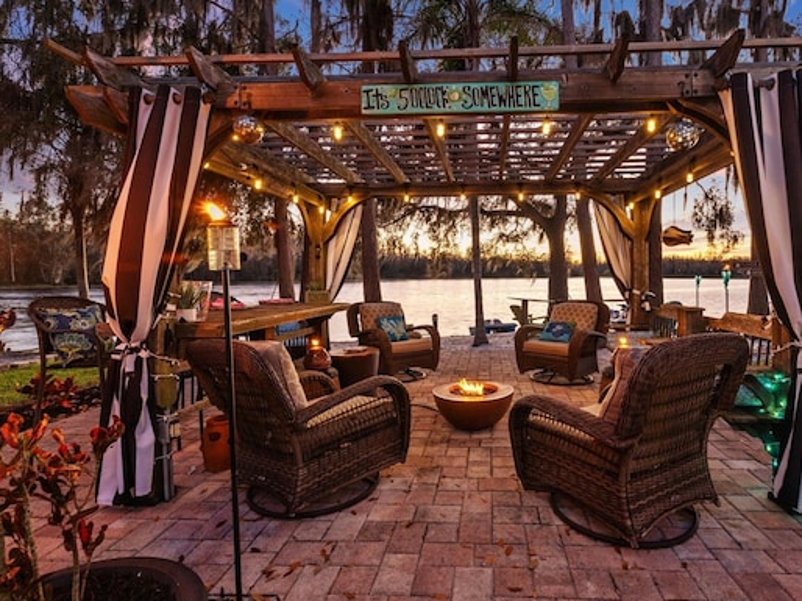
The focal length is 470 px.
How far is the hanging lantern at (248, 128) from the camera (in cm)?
353.9
